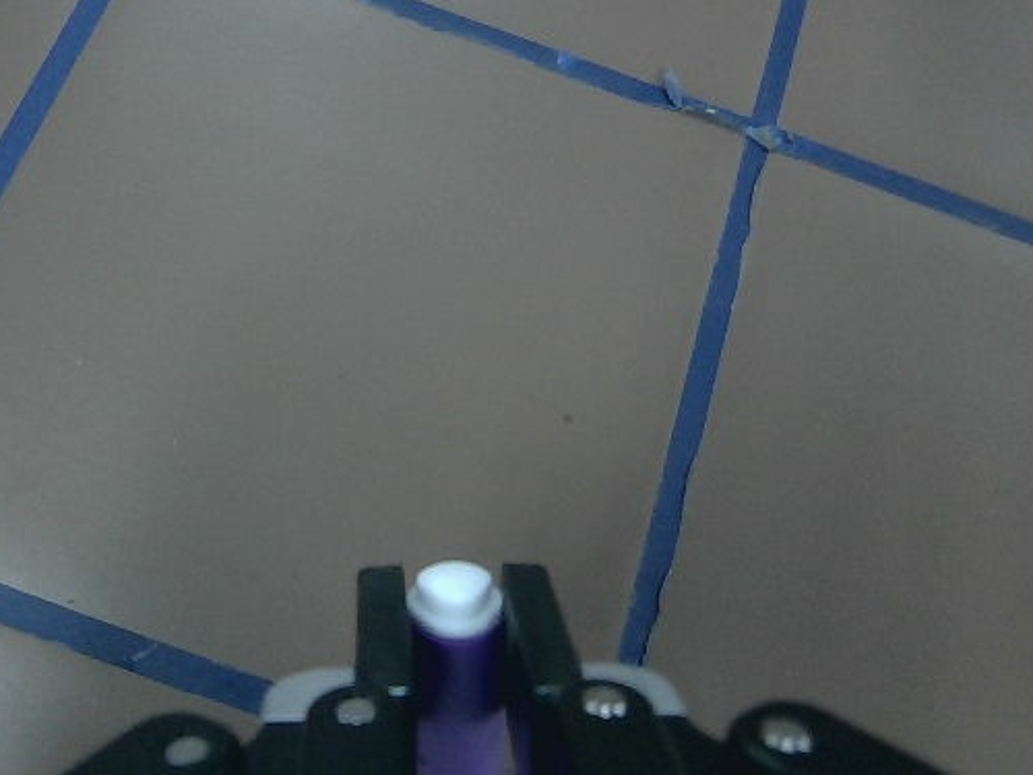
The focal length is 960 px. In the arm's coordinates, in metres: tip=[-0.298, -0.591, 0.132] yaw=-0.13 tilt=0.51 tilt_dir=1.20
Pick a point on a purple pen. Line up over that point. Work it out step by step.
Purple pen: at (451, 598)
Where the gripper would land: (365, 642)
Offset right in the picture ≈ -0.003 m
Offset up in the picture ≈ 0.003 m
Picture right, in the arm's axes = (cos(yaw), sin(yaw)) = (cos(-0.13), sin(-0.13)) = (0.992, -0.130)
Picture up, in the arm's axes = (-sin(yaw), cos(yaw)) = (0.130, 0.992)
Move = offset right × picture right + offset up × picture up = -0.003 × (0.992, -0.130) + 0.003 × (0.130, 0.992) = (-0.003, 0.003) m
Target = tip + move = (-0.298, -0.591) + (-0.003, 0.003) = (-0.301, -0.588) m
Length of the move = √((-0.003)² + 0.003²) = 0.004 m
Lined up before the move (within 0.02 m)? 0.004 < 0.02, so yes
